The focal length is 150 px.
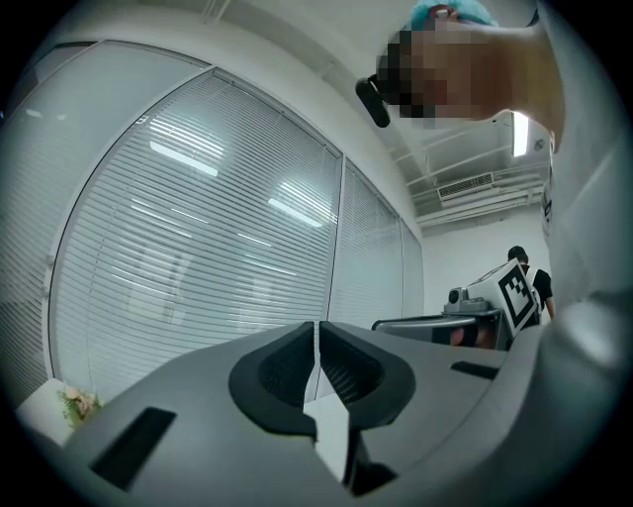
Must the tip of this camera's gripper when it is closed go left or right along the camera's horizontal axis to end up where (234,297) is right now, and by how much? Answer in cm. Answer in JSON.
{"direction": "left", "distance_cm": 28.4}

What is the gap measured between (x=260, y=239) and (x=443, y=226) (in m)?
3.194

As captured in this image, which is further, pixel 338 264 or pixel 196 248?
pixel 338 264

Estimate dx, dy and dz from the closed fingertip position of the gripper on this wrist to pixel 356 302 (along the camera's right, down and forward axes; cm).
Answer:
(23.2, 25.5, 75.8)

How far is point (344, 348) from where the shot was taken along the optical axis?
0.253ft

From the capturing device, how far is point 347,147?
1.157 m

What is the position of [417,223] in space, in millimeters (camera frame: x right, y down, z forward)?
(1883, -537, 2459)

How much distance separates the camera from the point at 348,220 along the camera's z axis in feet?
3.129

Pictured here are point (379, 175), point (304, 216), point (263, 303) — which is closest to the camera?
point (263, 303)

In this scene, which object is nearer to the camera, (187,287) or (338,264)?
(187,287)

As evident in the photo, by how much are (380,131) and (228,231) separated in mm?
2522

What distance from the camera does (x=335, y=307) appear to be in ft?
2.436

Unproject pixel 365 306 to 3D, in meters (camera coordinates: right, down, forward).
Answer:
(0.317, 0.358, 0.921)

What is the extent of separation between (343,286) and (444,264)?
2.394 m

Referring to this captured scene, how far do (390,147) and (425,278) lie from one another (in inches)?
89.17

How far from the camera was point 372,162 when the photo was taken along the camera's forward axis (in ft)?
4.756

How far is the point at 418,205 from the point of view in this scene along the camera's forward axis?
102.95 inches

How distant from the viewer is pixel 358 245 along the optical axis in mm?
980

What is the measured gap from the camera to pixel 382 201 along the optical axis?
4.768 ft

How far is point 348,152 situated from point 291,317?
133.0 centimetres

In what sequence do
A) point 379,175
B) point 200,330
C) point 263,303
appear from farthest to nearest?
point 379,175 > point 263,303 > point 200,330

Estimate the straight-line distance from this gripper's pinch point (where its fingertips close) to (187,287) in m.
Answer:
0.474

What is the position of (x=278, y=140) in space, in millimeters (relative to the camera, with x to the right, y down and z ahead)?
(-209, -607, 685)

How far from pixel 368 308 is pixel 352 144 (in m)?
1.448

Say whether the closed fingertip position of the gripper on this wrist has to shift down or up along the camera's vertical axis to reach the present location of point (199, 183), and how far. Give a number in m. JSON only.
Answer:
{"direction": "up", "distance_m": 0.294}

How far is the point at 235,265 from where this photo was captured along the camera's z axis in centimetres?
47.6
